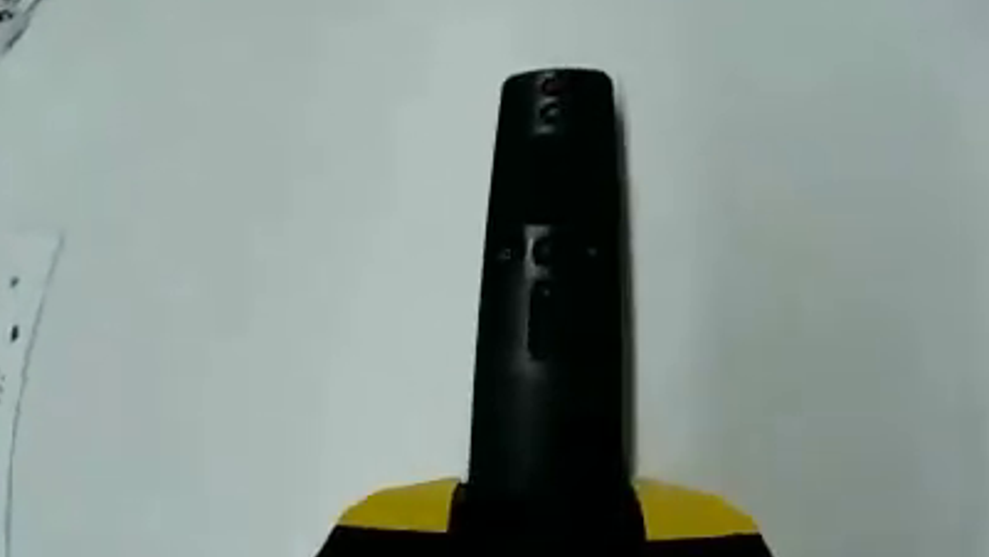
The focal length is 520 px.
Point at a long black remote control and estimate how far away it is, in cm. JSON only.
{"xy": [543, 501], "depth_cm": 10.3}
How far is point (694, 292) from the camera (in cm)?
14.7
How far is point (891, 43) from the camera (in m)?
0.185
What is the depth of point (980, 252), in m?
0.140
